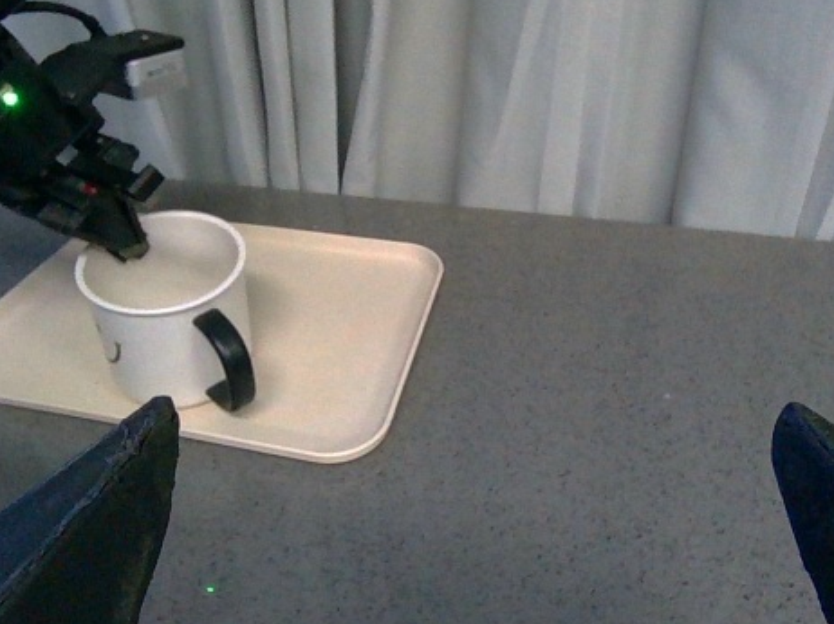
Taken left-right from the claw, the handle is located 4.4 inches left.
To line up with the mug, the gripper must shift left.
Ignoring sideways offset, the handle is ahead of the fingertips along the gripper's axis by 9.4 inches.
